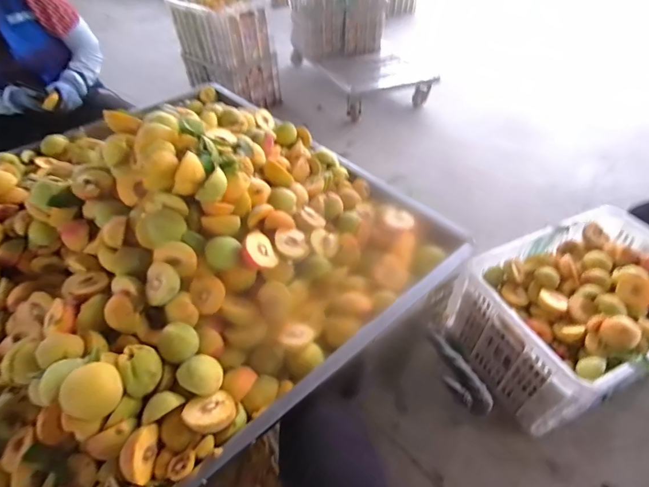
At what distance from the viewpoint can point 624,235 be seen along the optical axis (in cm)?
102.9

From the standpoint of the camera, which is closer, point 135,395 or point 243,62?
point 135,395

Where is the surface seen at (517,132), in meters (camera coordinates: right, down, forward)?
(1.016, -0.585, 1.938)

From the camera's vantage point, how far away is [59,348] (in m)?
0.48

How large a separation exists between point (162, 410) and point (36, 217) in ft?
1.46

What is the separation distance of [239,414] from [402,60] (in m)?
2.36

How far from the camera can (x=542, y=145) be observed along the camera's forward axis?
1843mm

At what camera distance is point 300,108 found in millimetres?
2218

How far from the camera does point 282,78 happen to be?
7.244ft

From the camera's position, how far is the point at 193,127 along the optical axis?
70.1cm

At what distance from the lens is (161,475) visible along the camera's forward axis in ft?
1.48

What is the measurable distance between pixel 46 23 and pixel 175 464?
1339 millimetres

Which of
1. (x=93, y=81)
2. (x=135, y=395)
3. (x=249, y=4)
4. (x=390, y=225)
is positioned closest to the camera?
(x=135, y=395)

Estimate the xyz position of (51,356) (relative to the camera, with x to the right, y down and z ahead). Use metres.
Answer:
(-0.359, 0.149, 0.477)

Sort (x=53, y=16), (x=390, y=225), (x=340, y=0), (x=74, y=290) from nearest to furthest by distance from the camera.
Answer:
(x=74, y=290) < (x=390, y=225) < (x=53, y=16) < (x=340, y=0)

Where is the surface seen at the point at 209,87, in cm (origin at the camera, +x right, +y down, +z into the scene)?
(-40.6, -54.9, 127.9)

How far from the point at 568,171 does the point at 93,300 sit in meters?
1.92

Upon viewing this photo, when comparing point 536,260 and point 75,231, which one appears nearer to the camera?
point 75,231

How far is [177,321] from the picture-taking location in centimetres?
54.1

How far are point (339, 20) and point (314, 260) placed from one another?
204.3cm

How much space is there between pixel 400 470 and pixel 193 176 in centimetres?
79.4

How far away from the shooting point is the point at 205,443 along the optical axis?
0.47m

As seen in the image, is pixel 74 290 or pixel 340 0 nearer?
pixel 74 290
